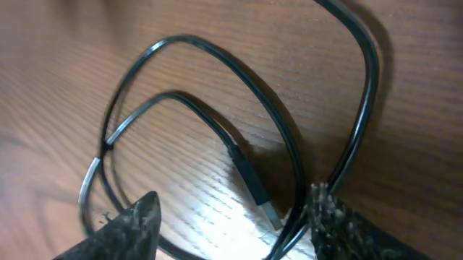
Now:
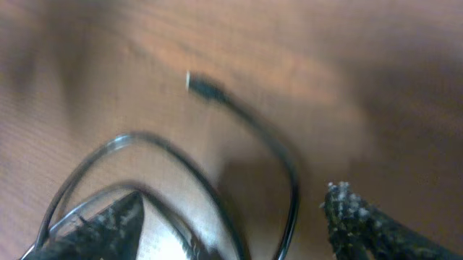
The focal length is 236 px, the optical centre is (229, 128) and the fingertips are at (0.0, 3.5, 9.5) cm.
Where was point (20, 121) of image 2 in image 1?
[72, 47]
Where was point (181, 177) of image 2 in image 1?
[223, 80]
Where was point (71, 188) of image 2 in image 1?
[119, 103]
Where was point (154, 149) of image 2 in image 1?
[192, 54]
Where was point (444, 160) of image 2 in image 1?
out of view
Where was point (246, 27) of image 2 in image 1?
out of view
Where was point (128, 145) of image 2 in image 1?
[165, 53]
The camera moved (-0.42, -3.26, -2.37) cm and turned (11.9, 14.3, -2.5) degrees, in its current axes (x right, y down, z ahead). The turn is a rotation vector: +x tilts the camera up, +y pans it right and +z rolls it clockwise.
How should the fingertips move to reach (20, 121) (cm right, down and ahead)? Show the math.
Match in image 1: (72, 47)
Lens distortion: small
With the camera's turn undone = (72, 47) rotated by (-11.9, -14.3, 2.5) degrees = (-15, 78)
Shift in y = 78 - 121 = -43 px
Pixels from centre = 78 - 128 = -50 px
Depth = (focal length * move down - pixels from centre * move ahead) / shift = (236 * (-3.26) - (-50) * (-2.37)) / (-43) = (-769.36 - 118.5) / (-43) = -887.86 / (-43) = 20.6 cm
Right of the camera ≈ -18.5 cm
Down from the camera ≈ -0.6 cm
From the fingertips = (right, down, depth) - fingertips = (-18.5, -0.6, 20.6) - (0.0, 3.5, 9.5) = (-18.5, -4.1, 11.1) cm
Would the fingertips close on that exact spot? no
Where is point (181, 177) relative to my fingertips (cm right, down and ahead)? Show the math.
Match in image 1: (223, 80)
Lens distortion: small
With the camera's turn undone = (223, 80) rotated by (-11.9, -14.3, 2.5) degrees = (164, 128)
Shift in y = 128 - 177 = -49 px
Pixels from centre = 128 - 128 = 0 px
Depth = (focal length * move down - pixels from centre * move ahead) / shift = (236 * (-3.26) - 0 * (-2.37)) / (-49) = (-769.36 - 0) / (-49) = -769.36 / (-49) = 15.7 cm
Right of the camera = (x - centre x) * depth / focal length = (181 - 229) * 15.7 / 236 = -3.2 cm
Down from the camera = (y - centre y) * depth / focal length = (177 - 128) * 15.7 / 236 = 3.3 cm
From the fingertips = (right, down, depth) - fingertips = (-3.2, 3.3, 15.7) - (0.0, 3.5, 9.5) = (-3.2, -0.2, 6.2) cm
Would the fingertips close on that exact spot? no
